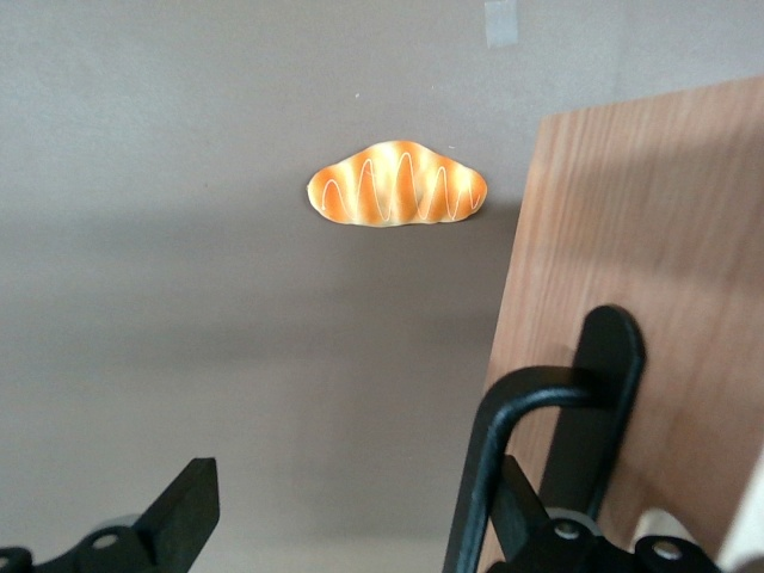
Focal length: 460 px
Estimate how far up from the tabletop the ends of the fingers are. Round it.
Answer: Approximately 23 cm
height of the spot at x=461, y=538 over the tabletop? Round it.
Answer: Approximately 26 cm
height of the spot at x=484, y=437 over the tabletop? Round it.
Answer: Approximately 26 cm
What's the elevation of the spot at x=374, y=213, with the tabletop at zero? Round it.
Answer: Approximately 3 cm
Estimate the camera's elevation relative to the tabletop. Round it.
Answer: Approximately 38 cm
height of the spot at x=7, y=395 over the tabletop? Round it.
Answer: Approximately 0 cm
